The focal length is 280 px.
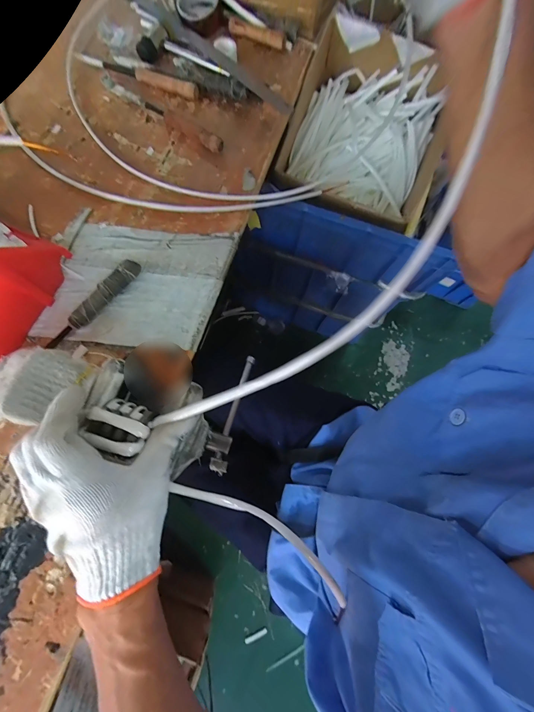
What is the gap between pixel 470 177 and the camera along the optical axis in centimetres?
26.0

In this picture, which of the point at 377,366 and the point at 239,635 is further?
the point at 377,366

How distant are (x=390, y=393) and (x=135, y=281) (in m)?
1.167

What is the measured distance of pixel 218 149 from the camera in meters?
0.529

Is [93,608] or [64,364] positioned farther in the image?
[64,364]

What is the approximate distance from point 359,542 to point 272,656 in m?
1.131

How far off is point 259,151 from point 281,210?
148 millimetres

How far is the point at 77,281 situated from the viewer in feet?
1.467

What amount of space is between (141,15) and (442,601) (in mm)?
1113

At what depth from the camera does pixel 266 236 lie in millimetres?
776

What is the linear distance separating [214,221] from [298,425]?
38.7 cm

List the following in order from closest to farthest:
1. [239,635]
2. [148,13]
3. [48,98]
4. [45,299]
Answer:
1. [45,299]
2. [48,98]
3. [148,13]
4. [239,635]

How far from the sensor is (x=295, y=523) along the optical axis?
451 millimetres

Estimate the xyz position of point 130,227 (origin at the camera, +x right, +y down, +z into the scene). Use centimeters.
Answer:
(-23.2, -21.8, 48.4)

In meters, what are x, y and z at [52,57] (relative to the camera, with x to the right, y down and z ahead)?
(-0.448, -0.622, 0.593)

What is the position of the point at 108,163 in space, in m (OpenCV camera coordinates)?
(-0.290, -0.351, 0.519)

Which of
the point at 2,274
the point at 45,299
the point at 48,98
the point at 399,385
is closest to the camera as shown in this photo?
the point at 2,274

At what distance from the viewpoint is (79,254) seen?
0.461 m

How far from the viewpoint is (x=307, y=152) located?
0.727 m

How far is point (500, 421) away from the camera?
0.270 metres

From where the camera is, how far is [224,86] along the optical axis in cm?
57.6

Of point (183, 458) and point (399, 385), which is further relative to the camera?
point (399, 385)

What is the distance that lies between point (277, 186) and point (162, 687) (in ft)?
2.701
